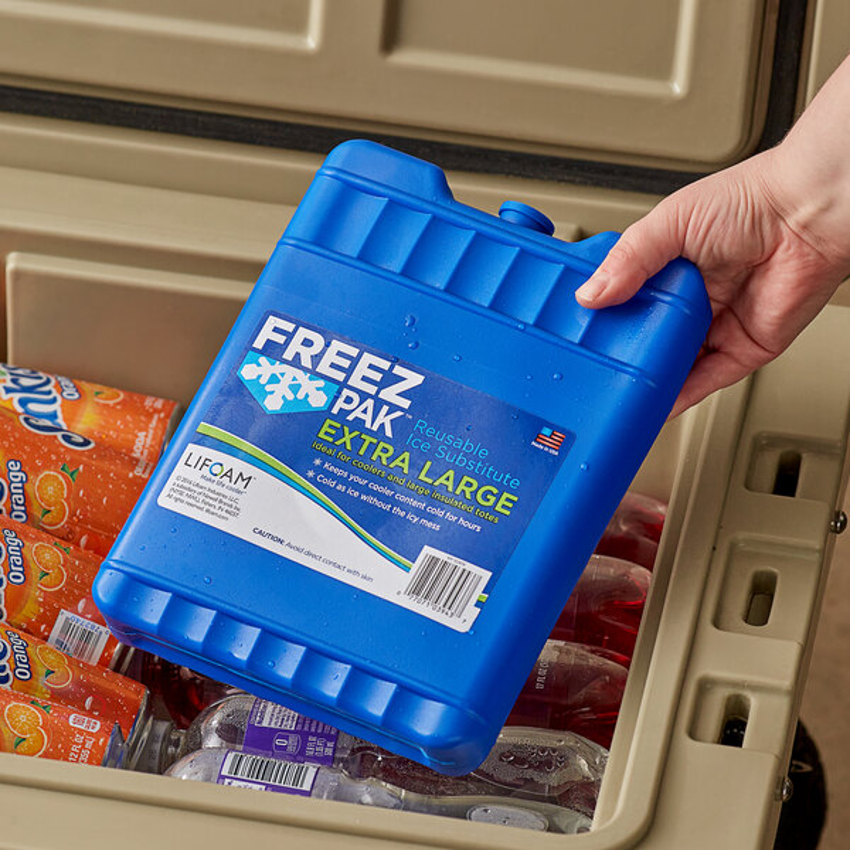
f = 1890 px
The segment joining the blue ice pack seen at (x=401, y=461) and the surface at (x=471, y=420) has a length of 5cm.
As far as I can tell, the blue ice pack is 105cm from the camera.
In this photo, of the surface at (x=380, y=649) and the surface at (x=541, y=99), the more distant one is the surface at (x=541, y=99).
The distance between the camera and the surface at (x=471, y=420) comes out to 106cm.
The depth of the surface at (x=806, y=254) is 114cm.
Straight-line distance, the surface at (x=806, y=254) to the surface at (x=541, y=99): 22cm.
